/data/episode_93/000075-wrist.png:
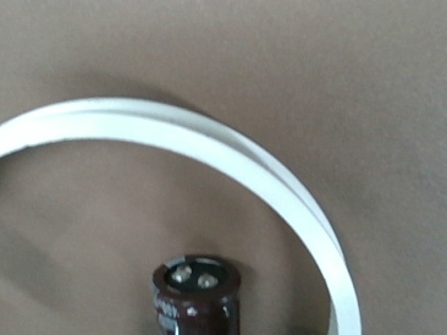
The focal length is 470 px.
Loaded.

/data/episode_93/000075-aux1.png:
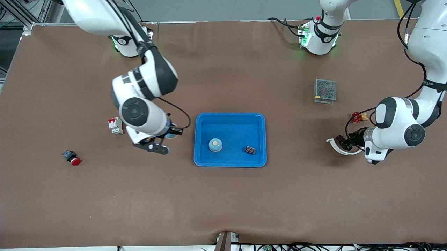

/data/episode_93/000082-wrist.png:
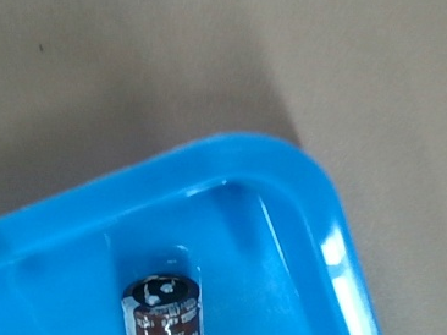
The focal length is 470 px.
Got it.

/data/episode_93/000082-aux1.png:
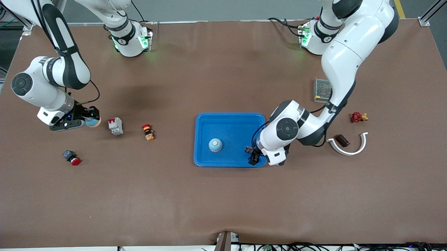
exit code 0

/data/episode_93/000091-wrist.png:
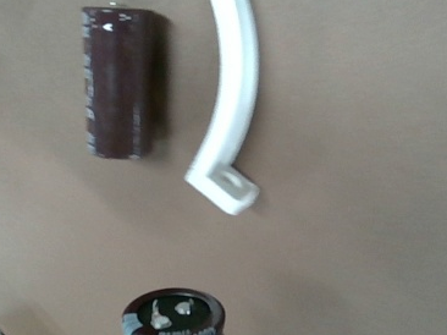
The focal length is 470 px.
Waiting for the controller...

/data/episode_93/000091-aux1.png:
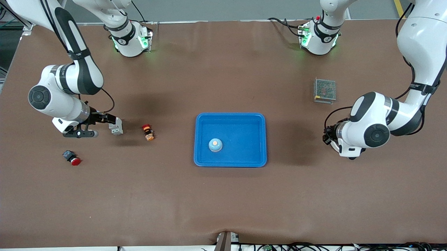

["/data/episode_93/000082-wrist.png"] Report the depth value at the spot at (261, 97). 18 centimeters.
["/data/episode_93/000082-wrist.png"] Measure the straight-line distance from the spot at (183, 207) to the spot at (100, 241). Roughly 4 centimeters.
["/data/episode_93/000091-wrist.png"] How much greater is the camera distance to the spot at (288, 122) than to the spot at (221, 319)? It's 7 centimeters deeper.
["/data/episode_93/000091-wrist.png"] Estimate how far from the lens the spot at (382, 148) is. It's roughly 20 centimeters from the lens.
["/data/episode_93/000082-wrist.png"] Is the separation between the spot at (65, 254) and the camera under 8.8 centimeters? no
